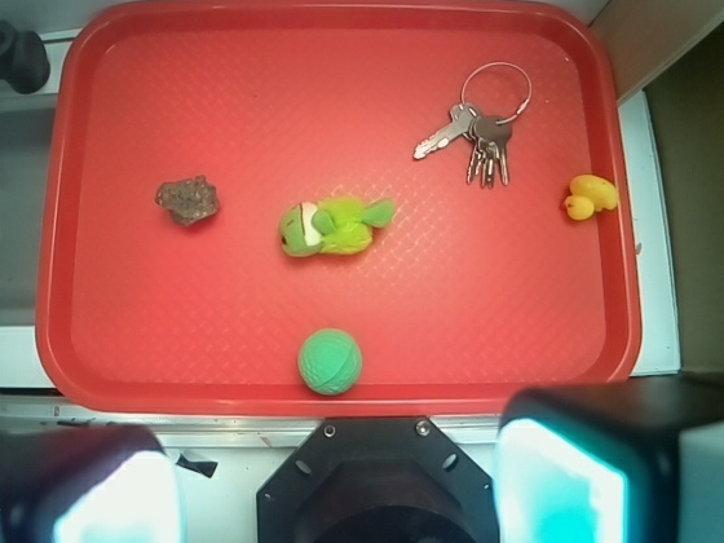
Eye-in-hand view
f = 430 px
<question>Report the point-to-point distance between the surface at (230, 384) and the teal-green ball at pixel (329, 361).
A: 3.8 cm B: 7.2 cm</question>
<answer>B</answer>
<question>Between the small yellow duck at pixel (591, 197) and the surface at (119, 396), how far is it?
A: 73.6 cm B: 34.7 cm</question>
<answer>B</answer>
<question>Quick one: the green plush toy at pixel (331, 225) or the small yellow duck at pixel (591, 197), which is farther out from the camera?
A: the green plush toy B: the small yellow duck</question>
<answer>B</answer>
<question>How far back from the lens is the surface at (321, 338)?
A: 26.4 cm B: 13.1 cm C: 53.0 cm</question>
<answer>A</answer>
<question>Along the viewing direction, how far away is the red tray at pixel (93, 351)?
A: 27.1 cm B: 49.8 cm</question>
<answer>A</answer>
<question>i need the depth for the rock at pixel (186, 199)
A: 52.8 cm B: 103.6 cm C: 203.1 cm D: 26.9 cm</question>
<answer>D</answer>
